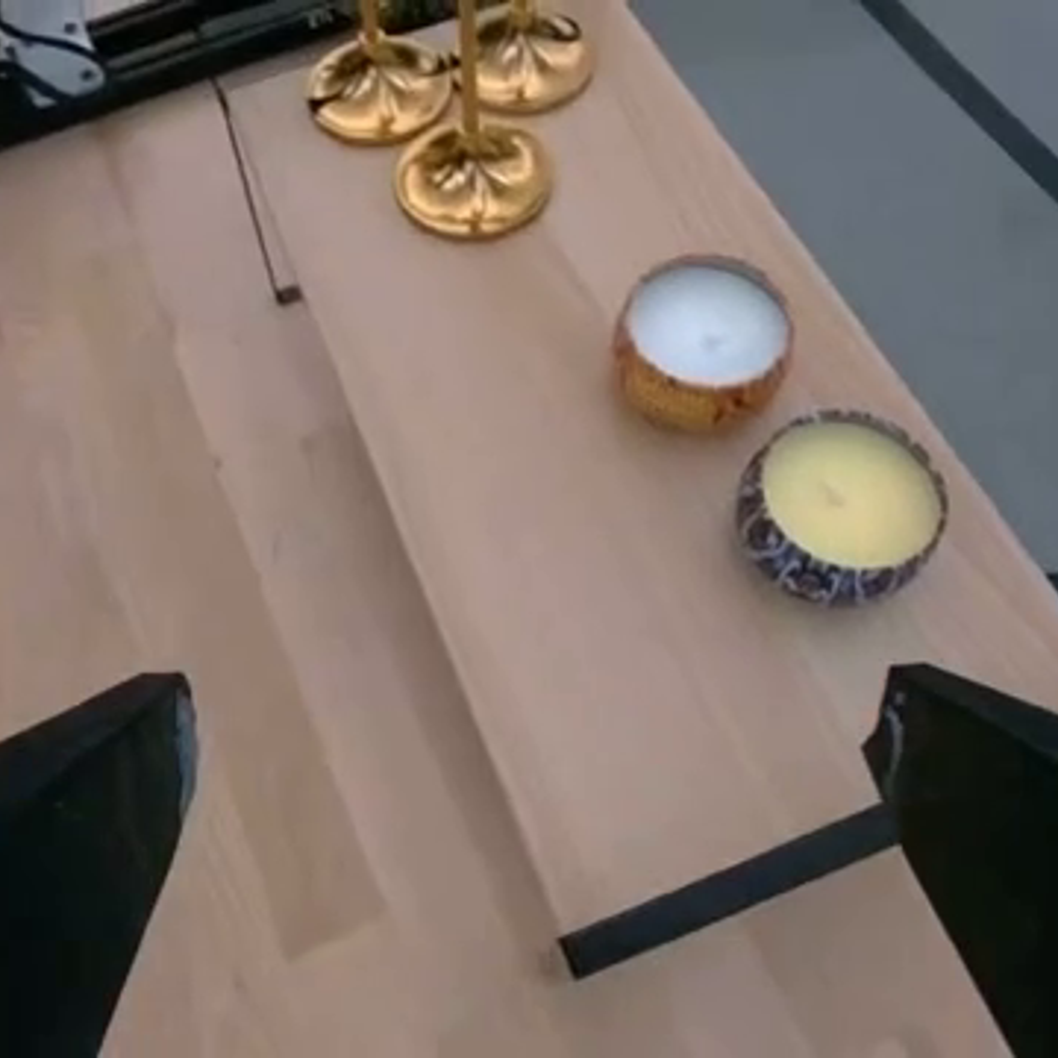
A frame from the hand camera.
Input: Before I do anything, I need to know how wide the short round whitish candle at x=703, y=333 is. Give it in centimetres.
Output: approximately 5.9 centimetres
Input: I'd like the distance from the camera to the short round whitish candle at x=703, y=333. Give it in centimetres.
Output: approximately 32.8 centimetres
